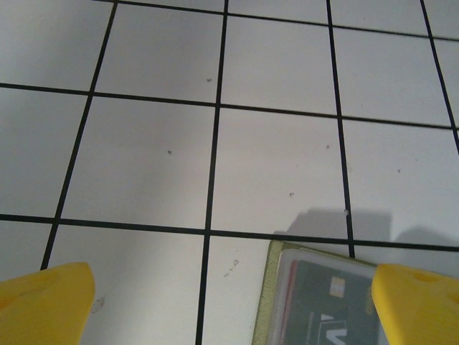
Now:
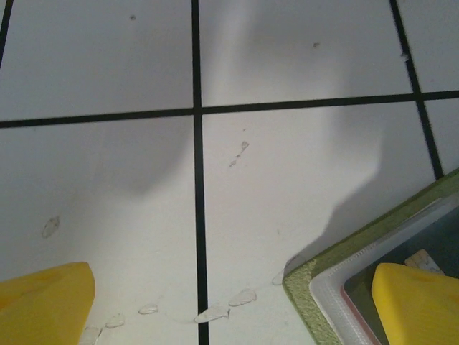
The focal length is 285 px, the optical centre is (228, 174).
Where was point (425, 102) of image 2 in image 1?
[354, 246]
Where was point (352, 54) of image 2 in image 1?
[313, 205]
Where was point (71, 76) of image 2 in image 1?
[121, 191]
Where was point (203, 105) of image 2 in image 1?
[211, 228]
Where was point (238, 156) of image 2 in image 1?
[230, 269]
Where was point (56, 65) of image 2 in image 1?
[111, 180]
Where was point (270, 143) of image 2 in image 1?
[252, 263]
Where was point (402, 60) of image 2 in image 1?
[345, 214]
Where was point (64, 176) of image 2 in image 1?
[110, 268]
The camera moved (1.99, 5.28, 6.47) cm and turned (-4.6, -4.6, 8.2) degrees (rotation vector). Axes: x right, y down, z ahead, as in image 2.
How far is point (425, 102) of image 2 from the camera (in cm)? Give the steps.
Same point in image 1: (354, 246)
Lens distortion: small
With the camera's turn undone = (354, 246) rotated by (4.6, 4.6, -8.2) degrees = (388, 204)
Disparity in y = 204 - 102 = 102 px
Pixels from centre = 204 - 174 = 30 px
Depth = (focal length * move down - pixels from centre * move ahead) / disparity = (285 * 5.28 - 30 * 6.47) / 102 = (1504.8 - 194.1) / 102 = 1310.7 / 102 = 12.8 cm
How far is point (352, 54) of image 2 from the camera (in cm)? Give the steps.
Same point in image 1: (313, 205)
Lens distortion: small
With the camera's turn undone = (313, 205) rotated by (4.6, 4.6, -8.2) degrees = (340, 168)
Disparity in y = 168 - 54 = 114 px
Pixels from centre = 168 - 174 = -6 px
Depth = (focal length * move down - pixels from centre * move ahead) / disparity = (285 * 5.28 - (-6) * 6.47) / 114 = (1504.8 - (-38.82)) / 114 = 1543.62 / 114 = 13.5 cm
